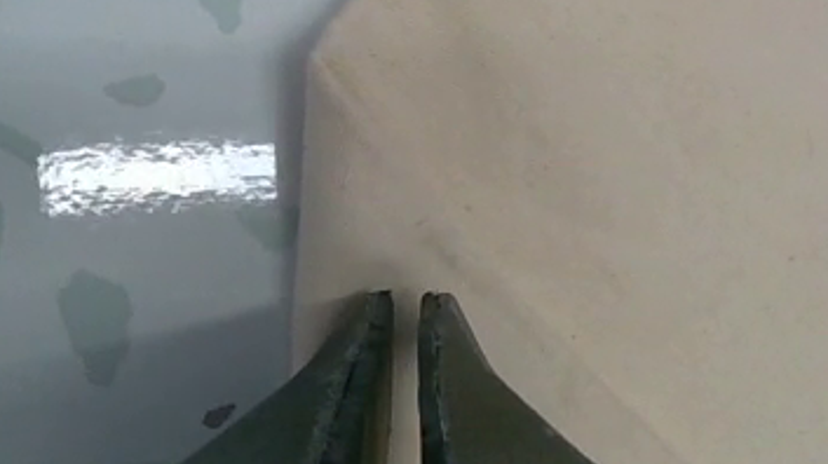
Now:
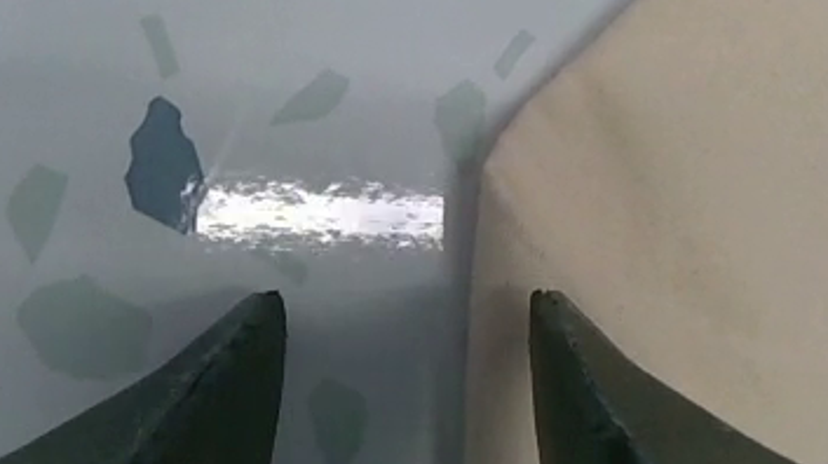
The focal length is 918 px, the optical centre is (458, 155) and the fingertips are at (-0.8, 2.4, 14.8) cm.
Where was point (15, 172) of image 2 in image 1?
out of view
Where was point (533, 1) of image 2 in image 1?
out of view
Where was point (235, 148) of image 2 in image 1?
out of view
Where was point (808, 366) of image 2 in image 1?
[655, 255]
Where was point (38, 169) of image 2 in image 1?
out of view
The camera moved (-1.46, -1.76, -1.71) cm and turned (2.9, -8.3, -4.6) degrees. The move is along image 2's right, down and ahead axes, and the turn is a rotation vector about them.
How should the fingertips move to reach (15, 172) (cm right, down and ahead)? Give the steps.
Same point in image 1: out of view, so can't triangulate
Depth ≈ 13.9 cm
Right of the camera = (x - centre x) * depth / focal length = (15 - 458) * 13.9 / 918 = -6.7 cm
Down from the camera = (y - centre y) * depth / focal length = (172 - 155) * 13.9 / 918 = 0.3 cm
Offset = (right, down, depth) - fingertips = (-6.7, 0.3, 13.9) - (-0.8, 2.4, 14.8) = (-5.9, -2.1, -0.9) cm
Between the fingers? no
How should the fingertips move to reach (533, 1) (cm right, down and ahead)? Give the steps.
Same point in image 1: out of view, so can't triangulate
Depth ≈ 17.2 cm
Right of the camera = (x - centre x) * depth / focal length = (533 - 458) * 17.2 / 918 = 1.4 cm
Down from the camera = (y - centre y) * depth / focal length = (1 - 155) * 17.2 / 918 = -2.9 cm
Offset = (right, down, depth) - fingertips = (1.4, -2.9, 17.2) - (-0.8, 2.4, 14.8) = (2.2, -5.3, 2.4) cm
Between the fingers? no
